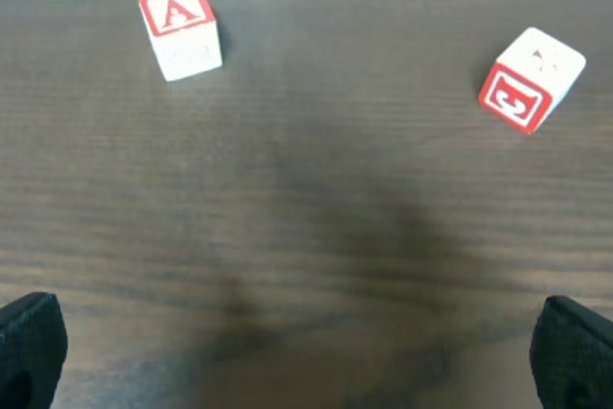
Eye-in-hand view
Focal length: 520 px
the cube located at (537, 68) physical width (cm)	3.1
